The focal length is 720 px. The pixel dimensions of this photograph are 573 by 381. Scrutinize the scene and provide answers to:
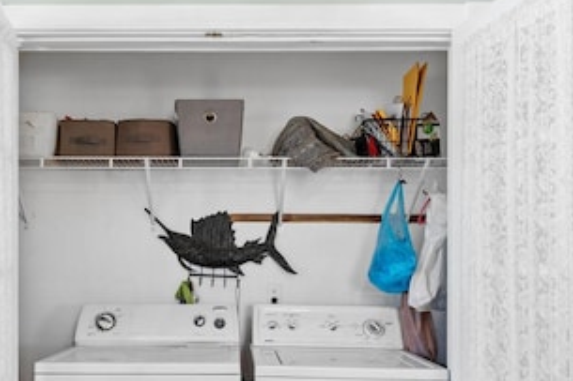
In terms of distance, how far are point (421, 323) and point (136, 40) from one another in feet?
4.93

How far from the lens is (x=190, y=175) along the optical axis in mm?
3017

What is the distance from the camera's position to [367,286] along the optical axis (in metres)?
3.03

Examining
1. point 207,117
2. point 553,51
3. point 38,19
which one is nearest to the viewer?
point 553,51

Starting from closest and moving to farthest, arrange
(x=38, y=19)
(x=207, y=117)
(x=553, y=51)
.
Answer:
(x=553, y=51) < (x=38, y=19) < (x=207, y=117)

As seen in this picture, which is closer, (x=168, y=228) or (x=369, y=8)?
(x=369, y=8)

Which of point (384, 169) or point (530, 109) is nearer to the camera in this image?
point (530, 109)

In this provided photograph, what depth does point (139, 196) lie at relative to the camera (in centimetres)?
301

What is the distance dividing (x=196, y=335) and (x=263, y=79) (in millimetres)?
1102

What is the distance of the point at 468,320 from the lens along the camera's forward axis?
224cm

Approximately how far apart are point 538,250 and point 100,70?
1961mm

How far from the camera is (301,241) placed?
304cm

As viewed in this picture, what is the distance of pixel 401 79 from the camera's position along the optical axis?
3.13m

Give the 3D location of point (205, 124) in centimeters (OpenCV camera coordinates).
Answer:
(-31, -25, 280)

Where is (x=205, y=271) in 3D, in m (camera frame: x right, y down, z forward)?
(-0.34, 0.34, 2.99)

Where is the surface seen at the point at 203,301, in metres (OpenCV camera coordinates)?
(-0.35, 0.46, 2.97)

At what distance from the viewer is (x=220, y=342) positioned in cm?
281

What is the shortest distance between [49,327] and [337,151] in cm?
138

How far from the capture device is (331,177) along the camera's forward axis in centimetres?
306

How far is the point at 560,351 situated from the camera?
1.74m

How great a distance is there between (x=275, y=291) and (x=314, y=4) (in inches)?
45.6

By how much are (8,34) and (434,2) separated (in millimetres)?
1377

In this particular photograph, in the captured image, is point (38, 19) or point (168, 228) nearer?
point (38, 19)
